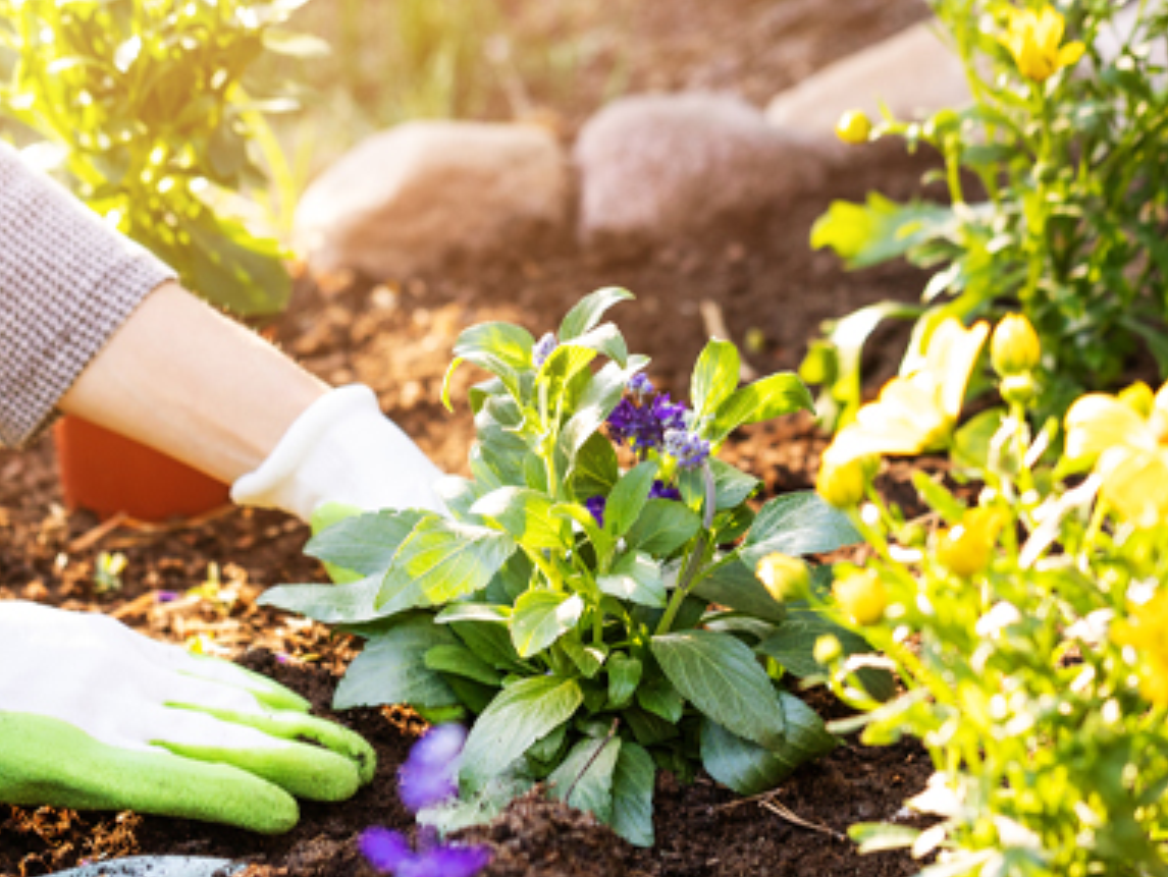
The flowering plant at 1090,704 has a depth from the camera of 0.75 m.
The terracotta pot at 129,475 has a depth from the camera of 1.24 m.
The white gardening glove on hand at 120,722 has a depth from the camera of 0.99 m.
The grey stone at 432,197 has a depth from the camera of 1.54 m.
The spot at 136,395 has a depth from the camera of 1.07 m.
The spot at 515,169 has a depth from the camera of 1.56 m.
